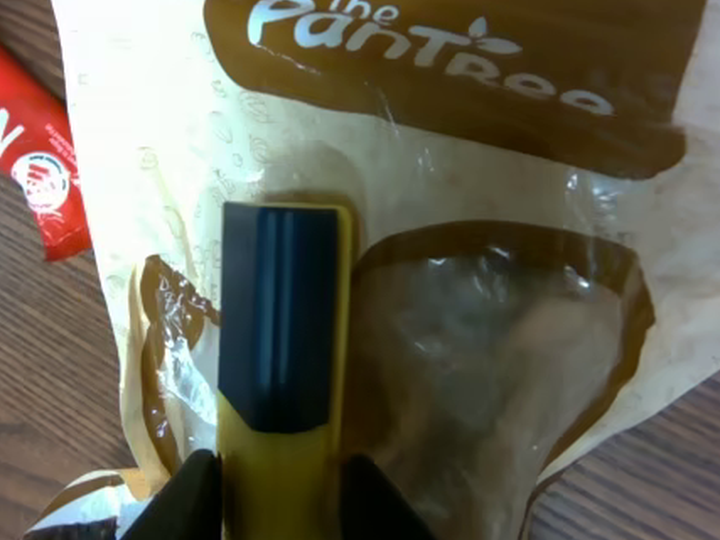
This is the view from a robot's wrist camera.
camera depth of point (628, 395) - 4.2 in.
depth reading for point (656, 397) - 4.3 in.
point (678, 100) observed depth - 3.7 in.
sensor-to-point (623, 142) distance - 3.7 in.
point (663, 395) z-depth - 4.3 in.
measured depth of point (110, 135) - 4.2 in.
